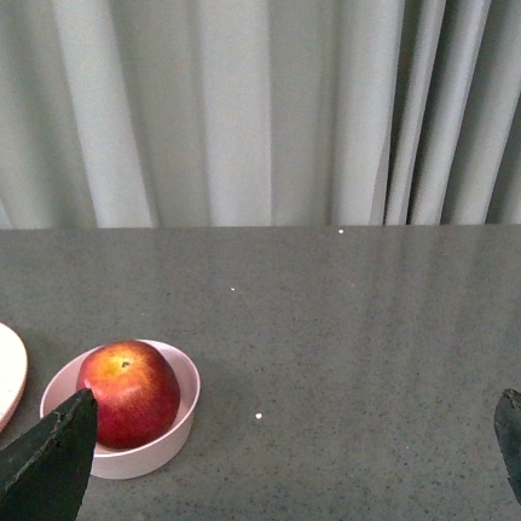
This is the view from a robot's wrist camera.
* **lateral correction for the bowl at column 133, row 463:** left 4 inches
* **lateral correction for the apple at column 131, row 380:** left 4 inches
* **fingertip plane to the apple at column 131, row 380:** 8 inches
* **the bowl at column 133, row 463 approach-axis distance ahead of gripper:** 6 inches
